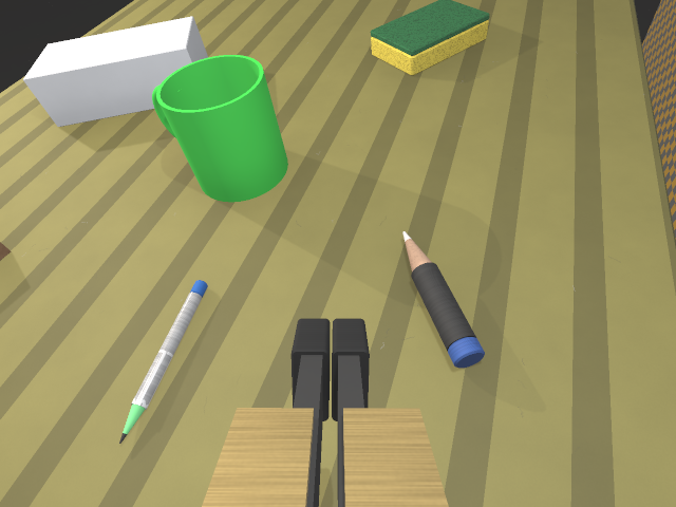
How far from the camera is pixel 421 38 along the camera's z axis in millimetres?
450

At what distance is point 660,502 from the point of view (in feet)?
0.640

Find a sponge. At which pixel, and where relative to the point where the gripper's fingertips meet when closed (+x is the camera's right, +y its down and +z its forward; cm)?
[429, 35], offset (10.0, -26.5, 32.0)

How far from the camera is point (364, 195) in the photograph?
1.146 ft

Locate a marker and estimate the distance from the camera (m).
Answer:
(444, 308), 0.252 m

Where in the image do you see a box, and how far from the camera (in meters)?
(111, 70), 0.445 meters

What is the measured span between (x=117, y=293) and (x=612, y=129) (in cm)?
42.7

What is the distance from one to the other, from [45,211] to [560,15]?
60.2 centimetres

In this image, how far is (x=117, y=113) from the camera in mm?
482

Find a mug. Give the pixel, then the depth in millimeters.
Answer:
(228, 132), 313 millimeters

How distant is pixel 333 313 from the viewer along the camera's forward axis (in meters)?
0.282

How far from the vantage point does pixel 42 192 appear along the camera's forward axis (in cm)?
40.8

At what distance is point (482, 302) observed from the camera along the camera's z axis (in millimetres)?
273

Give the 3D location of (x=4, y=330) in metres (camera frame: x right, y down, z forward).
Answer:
(-0.244, 0.056, 0.307)

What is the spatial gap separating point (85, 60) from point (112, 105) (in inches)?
1.91

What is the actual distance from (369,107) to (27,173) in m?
0.357

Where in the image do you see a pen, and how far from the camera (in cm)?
[164, 356], 26.7 cm

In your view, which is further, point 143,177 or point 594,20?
point 594,20

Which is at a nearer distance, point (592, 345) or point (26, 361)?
point (592, 345)

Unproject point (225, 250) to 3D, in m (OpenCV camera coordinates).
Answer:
(-0.088, -0.002, 0.330)

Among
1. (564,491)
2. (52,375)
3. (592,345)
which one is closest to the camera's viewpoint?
(564,491)

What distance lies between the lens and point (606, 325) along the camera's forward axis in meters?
0.252
